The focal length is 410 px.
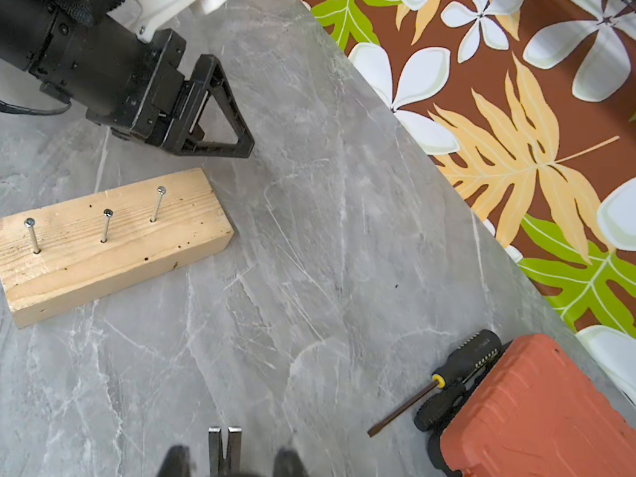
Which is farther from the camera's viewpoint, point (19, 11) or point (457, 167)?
point (457, 167)

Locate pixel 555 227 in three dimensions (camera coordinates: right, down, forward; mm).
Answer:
(298, -14, 614)

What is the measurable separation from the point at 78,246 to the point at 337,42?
57.0 centimetres

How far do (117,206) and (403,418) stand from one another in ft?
1.107

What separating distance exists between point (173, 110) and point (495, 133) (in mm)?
490

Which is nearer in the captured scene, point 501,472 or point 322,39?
point 501,472

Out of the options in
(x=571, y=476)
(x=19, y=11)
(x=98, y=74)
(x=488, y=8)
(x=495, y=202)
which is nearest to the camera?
(x=19, y=11)

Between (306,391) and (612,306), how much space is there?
0.431 metres

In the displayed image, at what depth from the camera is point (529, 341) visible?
49.0 centimetres

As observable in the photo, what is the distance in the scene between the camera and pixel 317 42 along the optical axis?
67.9cm

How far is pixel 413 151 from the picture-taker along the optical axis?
0.652 m

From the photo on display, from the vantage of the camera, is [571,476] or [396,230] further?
[396,230]

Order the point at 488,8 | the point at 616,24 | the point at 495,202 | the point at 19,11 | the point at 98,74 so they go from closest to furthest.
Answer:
the point at 19,11 < the point at 98,74 < the point at 616,24 < the point at 488,8 < the point at 495,202

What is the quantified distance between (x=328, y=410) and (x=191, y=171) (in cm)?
25.3

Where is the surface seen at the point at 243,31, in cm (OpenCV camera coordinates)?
(-11.5, -29.4, 60.8)

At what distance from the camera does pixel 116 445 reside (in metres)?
0.293

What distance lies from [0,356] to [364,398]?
0.331 m

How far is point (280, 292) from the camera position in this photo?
0.429 meters

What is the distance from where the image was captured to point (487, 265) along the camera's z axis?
0.604 meters

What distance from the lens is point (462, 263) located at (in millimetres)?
582

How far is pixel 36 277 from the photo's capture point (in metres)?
0.280

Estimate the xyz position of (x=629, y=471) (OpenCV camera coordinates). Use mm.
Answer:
(282, 204, 456)

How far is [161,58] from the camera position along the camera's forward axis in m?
0.241
